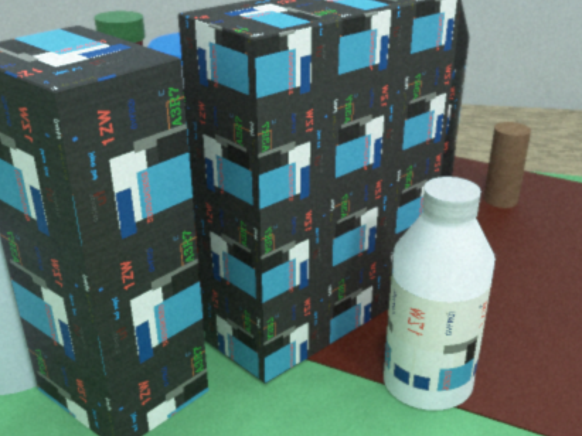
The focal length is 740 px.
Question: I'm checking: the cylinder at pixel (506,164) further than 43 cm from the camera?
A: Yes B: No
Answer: A

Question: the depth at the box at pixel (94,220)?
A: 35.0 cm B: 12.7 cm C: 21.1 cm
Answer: A

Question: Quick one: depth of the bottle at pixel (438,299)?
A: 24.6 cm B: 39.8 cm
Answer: B

